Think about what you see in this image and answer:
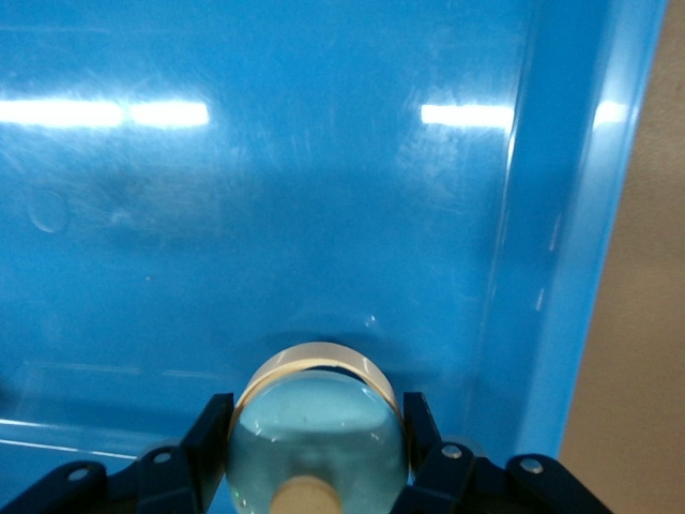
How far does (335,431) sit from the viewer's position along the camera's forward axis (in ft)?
0.387

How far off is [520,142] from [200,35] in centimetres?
11.8

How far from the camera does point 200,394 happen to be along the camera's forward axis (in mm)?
177

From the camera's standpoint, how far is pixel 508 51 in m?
0.138

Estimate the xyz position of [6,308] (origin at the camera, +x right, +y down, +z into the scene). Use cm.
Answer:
(-14.4, 2.1, 17.4)

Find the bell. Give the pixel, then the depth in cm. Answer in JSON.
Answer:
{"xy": [316, 423], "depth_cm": 11.9}

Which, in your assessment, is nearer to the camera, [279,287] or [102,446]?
[279,287]

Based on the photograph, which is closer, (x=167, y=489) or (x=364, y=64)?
(x=167, y=489)

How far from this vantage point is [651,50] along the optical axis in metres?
0.111

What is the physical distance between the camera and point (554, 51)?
0.128m

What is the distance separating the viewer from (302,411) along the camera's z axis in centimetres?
12.0

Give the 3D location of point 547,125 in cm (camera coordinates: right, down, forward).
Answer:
(6.4, -4.2, 13.0)

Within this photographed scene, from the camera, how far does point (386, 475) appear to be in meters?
0.121

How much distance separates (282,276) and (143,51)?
95 mm

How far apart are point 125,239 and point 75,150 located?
0.038 m

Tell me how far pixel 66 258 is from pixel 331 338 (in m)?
0.112

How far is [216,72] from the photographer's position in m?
0.147
